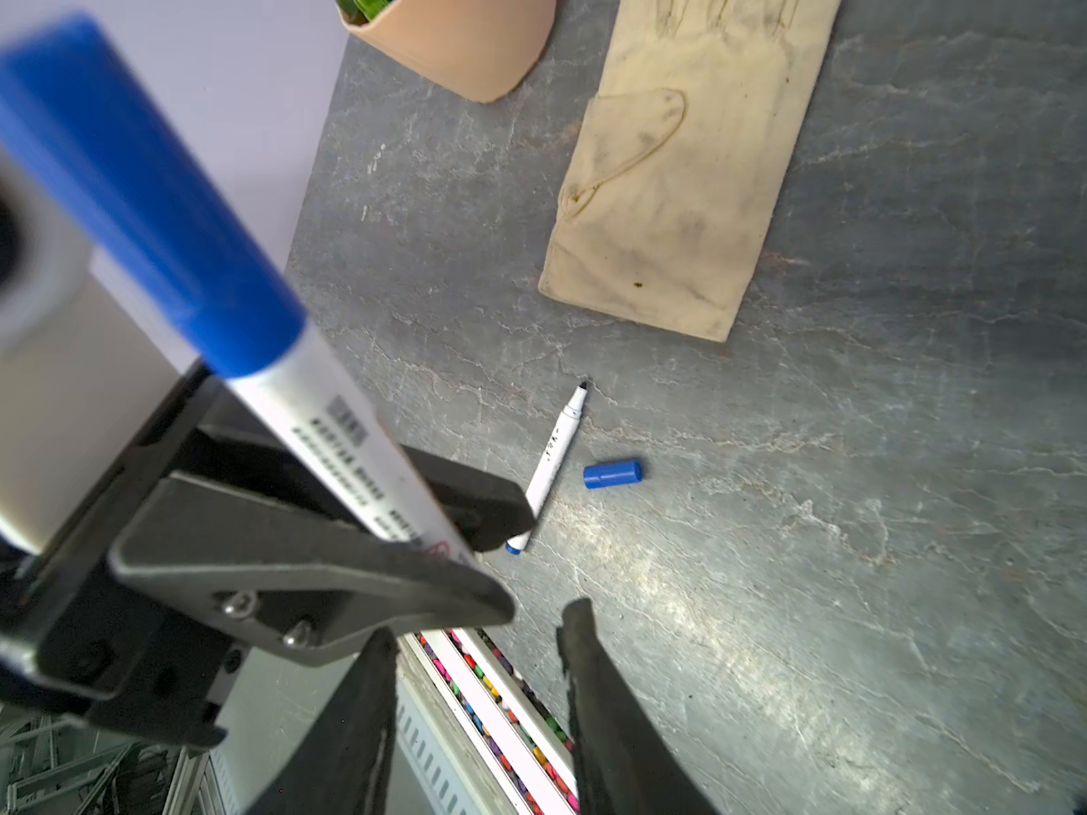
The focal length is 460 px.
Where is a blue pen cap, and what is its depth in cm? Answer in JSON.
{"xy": [54, 92], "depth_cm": 4.0}
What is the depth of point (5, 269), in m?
0.078
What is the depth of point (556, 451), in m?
0.305
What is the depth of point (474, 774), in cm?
34.3
